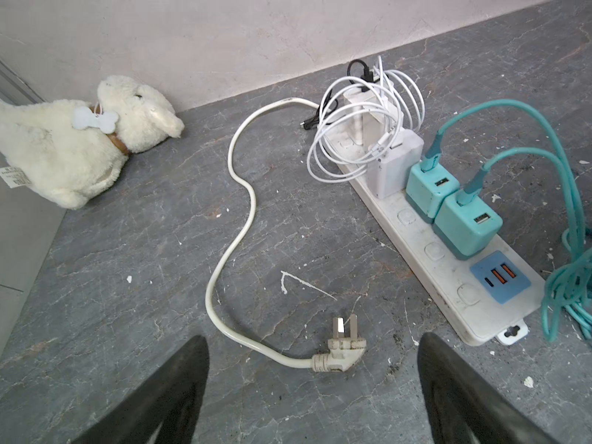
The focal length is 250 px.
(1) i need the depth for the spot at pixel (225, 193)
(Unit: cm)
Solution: 37.0
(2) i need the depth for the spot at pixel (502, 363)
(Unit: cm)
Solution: 19.8
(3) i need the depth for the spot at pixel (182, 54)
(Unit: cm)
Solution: 46.0
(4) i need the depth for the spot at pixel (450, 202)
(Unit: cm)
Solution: 19.6
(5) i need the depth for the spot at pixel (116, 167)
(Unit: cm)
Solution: 42.3
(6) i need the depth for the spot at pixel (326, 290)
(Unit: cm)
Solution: 26.5
